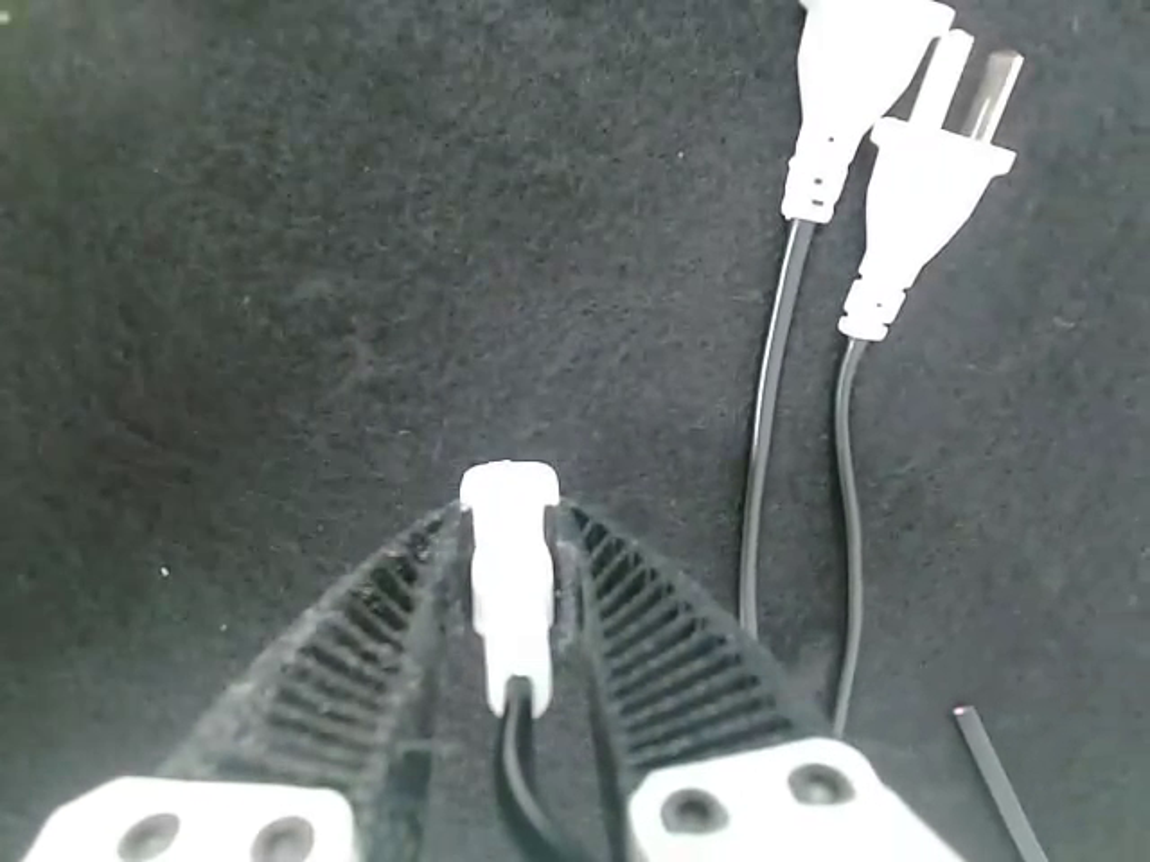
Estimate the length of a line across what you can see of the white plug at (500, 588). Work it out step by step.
True span: about 1.2 cm
Opposite edges: (471, 588), (552, 588)
Apparent span = 552 - 471 = 81 px
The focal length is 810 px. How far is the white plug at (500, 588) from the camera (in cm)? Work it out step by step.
Distance from the camera = focal length * true span / apparent span = 810 * 1.2 / 81 = 12.0 cm
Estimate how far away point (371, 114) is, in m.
0.143
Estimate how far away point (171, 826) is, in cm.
7.3
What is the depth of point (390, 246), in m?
0.149
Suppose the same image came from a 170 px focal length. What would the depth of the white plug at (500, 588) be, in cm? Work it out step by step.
Distance from the camera = focal length * true span / apparent span = 170 * 1.2 / 81 = 2.5 cm
